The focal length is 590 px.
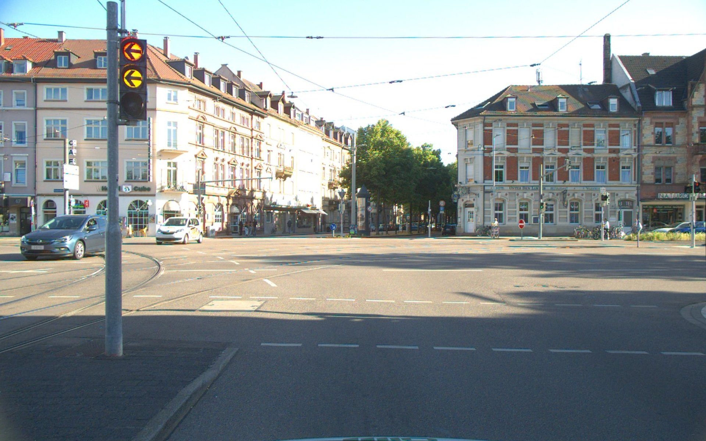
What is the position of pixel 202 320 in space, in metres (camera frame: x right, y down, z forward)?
(-2.18, 1.37, 8.27)

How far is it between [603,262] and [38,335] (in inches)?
693

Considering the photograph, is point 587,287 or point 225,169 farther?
point 225,169

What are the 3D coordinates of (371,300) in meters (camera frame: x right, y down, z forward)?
(0.24, 1.44, 10.76)

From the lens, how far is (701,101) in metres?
57.7

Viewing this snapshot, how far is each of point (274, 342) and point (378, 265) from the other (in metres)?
11.1

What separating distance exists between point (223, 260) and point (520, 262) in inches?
391

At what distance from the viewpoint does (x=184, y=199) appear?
58.6 metres

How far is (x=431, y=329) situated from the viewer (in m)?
8.14

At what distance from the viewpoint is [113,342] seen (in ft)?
20.0

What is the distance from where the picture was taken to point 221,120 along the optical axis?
66.0m

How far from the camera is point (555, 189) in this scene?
5797cm

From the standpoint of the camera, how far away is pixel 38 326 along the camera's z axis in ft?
25.7

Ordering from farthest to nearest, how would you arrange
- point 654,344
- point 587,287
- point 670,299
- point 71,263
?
point 71,263 → point 587,287 → point 670,299 → point 654,344

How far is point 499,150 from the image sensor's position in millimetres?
57656

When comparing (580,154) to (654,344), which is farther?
(580,154)

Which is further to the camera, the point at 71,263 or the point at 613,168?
the point at 613,168

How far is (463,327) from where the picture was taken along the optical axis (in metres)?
8.27

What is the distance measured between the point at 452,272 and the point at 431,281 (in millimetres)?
2462

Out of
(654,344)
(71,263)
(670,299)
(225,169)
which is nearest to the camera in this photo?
(654,344)

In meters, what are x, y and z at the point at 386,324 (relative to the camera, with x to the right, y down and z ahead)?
(0.39, 1.45, 8.39)

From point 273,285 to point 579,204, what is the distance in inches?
2028

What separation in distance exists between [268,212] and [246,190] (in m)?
7.08
